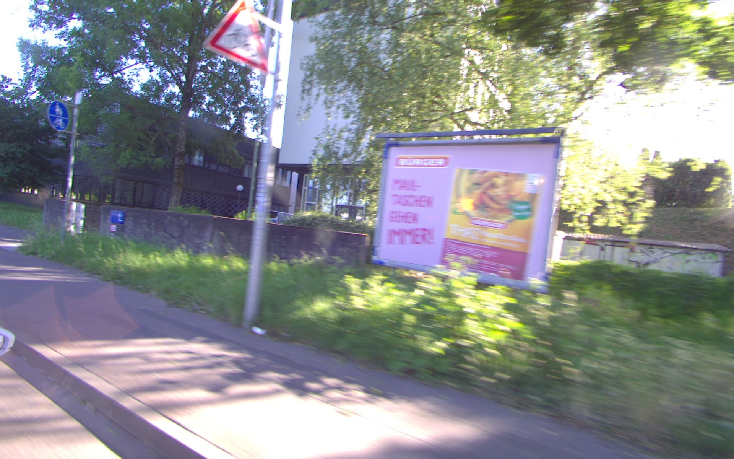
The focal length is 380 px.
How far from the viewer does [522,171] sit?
7.36m

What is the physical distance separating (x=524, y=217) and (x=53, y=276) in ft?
28.1

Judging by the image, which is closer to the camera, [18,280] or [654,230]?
[18,280]

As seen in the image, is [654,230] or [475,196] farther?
[654,230]

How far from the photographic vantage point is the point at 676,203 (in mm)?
28827

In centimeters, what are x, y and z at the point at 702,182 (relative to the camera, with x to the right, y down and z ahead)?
(2516, -414, 2842)

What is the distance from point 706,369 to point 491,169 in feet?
15.2

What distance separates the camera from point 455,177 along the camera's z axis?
26.3 feet

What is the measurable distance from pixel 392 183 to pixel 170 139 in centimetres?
2055

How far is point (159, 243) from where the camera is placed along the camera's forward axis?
944 centimetres

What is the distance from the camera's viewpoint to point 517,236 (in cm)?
737

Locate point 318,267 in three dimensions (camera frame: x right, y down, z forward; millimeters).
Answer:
(-1168, 614, 8777)

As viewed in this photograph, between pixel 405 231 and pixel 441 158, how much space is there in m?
1.74

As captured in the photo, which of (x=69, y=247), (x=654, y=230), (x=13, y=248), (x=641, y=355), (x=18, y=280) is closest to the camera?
(x=641, y=355)

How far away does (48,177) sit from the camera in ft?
71.1

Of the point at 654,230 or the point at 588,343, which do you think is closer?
the point at 588,343

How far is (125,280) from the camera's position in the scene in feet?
21.8

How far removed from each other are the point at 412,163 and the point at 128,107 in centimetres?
1778

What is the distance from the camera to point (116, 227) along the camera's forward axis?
10751 mm

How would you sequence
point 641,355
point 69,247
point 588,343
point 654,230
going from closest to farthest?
point 641,355 < point 588,343 < point 69,247 < point 654,230

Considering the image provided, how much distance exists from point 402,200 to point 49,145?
82.7 ft

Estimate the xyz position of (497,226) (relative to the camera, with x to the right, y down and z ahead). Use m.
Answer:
(2.58, -0.26, 7.58)

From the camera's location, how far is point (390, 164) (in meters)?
8.87
